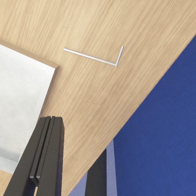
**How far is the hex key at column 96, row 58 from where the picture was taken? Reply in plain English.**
The camera is 177mm from the hex key at column 96, row 58.

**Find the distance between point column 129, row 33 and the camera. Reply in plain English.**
Its depth is about 168mm.

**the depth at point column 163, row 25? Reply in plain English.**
It's about 164mm away.

